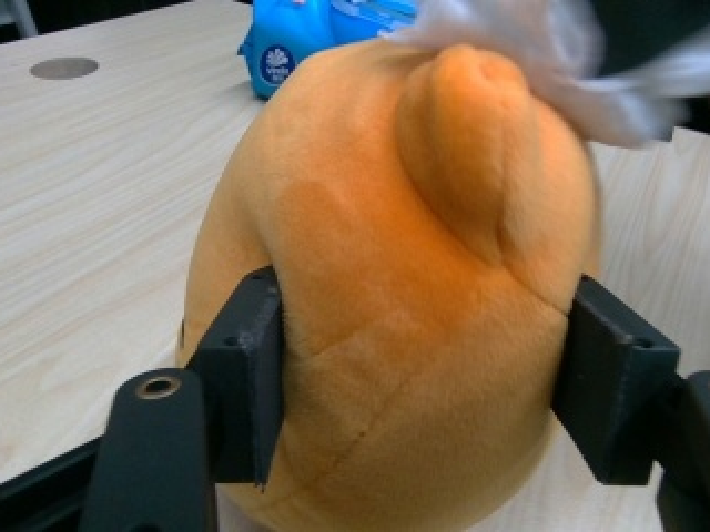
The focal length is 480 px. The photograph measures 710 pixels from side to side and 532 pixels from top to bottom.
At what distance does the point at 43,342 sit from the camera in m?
0.197

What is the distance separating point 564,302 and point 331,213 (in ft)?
0.140

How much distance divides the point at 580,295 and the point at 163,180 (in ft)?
0.853

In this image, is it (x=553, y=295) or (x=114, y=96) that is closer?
(x=553, y=295)

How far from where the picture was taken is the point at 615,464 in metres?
0.075

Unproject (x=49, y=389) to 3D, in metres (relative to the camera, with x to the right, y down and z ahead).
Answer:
(-0.113, 0.046, 0.182)

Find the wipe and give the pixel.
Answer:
[577, 56]

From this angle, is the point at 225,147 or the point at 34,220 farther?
the point at 225,147

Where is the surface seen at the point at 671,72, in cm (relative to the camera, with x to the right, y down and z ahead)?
(5.3, -3.3, 7.8)

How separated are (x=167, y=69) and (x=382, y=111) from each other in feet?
1.269

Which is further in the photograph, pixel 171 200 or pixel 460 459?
pixel 171 200

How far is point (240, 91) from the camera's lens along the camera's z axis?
38.2 cm

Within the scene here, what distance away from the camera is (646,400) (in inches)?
2.81

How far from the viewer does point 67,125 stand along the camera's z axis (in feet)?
1.078

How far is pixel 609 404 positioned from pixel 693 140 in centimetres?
39.3

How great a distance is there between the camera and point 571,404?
0.275 ft

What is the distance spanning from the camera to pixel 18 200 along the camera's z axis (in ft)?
0.869

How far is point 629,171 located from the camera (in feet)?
1.070
